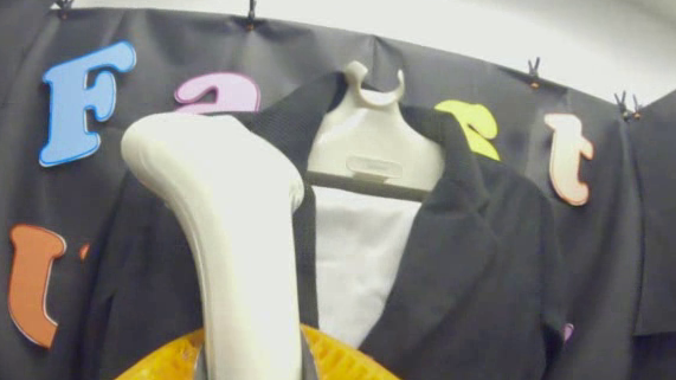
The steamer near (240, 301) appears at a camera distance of 113 millimetres.
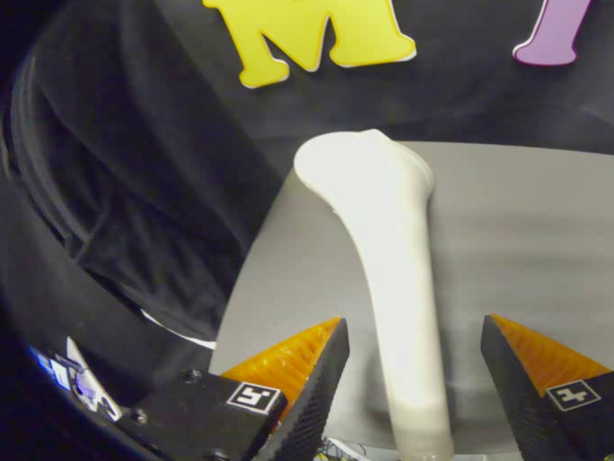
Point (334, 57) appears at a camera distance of 461 millimetres.
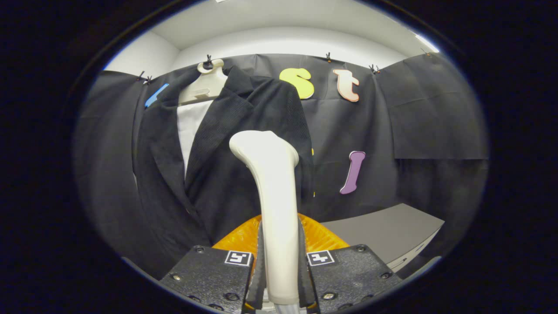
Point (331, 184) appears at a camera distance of 774 millimetres.
